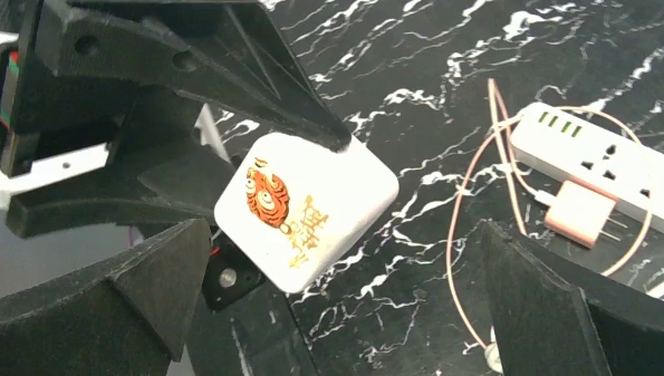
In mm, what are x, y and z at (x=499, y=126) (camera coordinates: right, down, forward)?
(163, -60, 459)

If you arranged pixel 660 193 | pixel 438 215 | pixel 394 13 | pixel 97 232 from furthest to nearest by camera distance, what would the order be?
pixel 97 232, pixel 394 13, pixel 438 215, pixel 660 193

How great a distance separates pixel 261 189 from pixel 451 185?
29.1cm

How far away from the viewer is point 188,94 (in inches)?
7.49

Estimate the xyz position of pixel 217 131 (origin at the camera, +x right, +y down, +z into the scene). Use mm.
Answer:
(-140, -70, 606)

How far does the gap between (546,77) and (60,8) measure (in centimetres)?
43.0

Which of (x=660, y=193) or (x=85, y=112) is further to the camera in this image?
(x=660, y=193)

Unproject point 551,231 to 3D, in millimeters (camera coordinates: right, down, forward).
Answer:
(191, 38, 408)

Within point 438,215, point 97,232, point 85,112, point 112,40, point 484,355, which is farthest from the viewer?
point 97,232

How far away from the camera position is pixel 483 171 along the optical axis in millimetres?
453

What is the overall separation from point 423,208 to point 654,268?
199 mm

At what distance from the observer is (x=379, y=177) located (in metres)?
0.210

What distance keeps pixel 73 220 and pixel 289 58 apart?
0.119 m

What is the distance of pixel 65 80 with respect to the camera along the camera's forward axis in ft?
0.604

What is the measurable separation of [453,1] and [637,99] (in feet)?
0.747

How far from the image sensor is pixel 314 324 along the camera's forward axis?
469 millimetres

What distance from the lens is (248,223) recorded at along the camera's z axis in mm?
218

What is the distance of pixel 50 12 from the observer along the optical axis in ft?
0.502

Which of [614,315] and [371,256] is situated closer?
[614,315]

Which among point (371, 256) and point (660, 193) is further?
point (371, 256)

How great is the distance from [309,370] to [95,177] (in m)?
0.304

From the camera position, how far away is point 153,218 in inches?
9.24

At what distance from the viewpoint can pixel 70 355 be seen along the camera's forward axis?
0.086 metres
